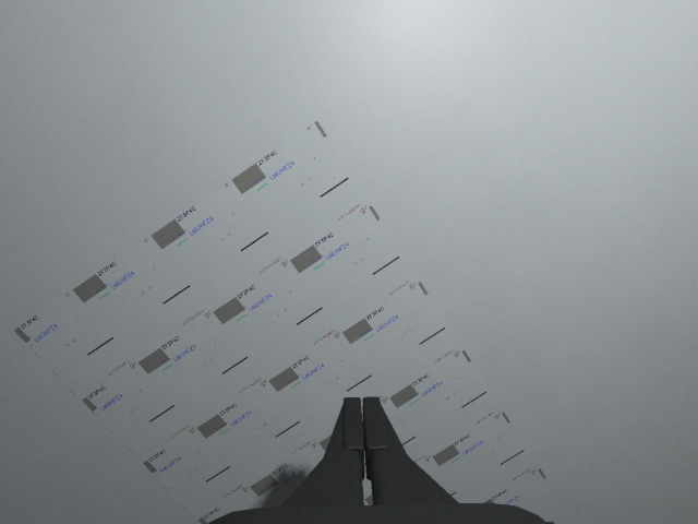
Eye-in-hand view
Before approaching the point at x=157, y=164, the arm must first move 4 in left and 4 in up.
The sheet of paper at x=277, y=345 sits 4 in from the gripper's fingertips.
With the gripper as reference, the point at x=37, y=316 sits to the left.
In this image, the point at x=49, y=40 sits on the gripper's left.
